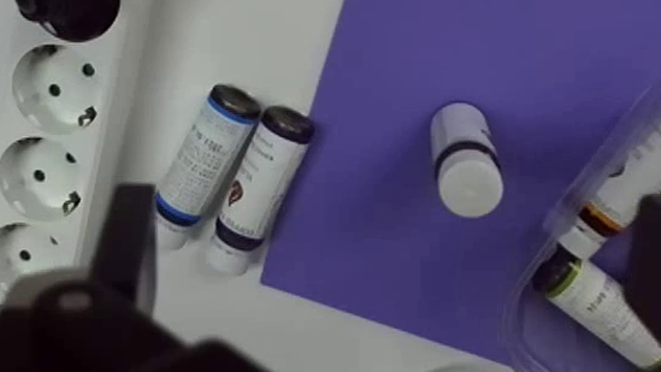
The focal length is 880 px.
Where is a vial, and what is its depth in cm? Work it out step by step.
Position in the image: (471, 187)
Edge pixels: (433, 167), (496, 153)
Span in the image = √((496 - 433)² + (167 - 153)²) = 65 px
Physical span ≈ 2.4 cm
Depth = focal length × physical span / span in the image = 880 × 2.4 / 65 = 32.5 cm
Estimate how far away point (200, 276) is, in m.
0.430
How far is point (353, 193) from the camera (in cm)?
40.4
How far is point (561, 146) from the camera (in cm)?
38.1
